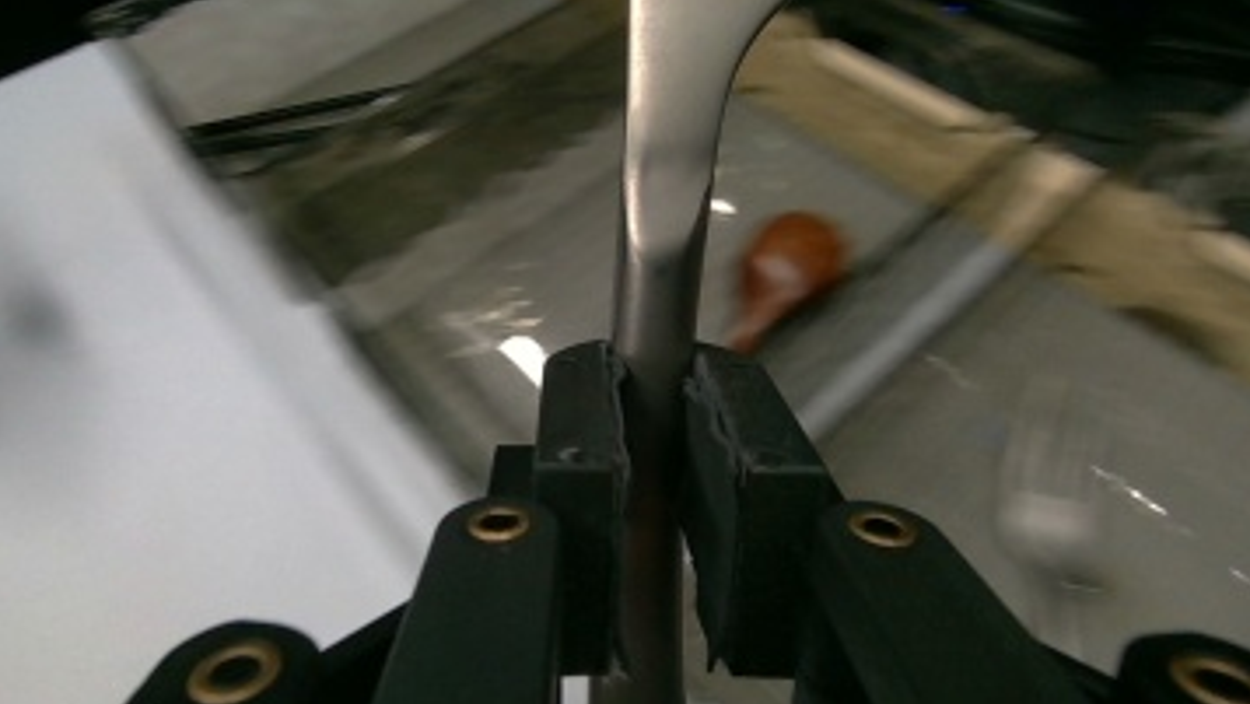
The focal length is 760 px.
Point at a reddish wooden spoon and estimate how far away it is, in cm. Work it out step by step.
Location: (796, 260)
Edge pixels: (740, 315), (829, 226)
Span in the image = sqrt((829 - 740)^2 + (315 - 226)^2) = 126 px
Physical span ≈ 5.4 cm
Depth = focal length * physical span / span in the image = 760 * 5.4 / 126 = 32.6 cm
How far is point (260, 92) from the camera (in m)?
0.422
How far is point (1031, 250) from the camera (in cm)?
31.6
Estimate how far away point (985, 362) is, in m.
0.293
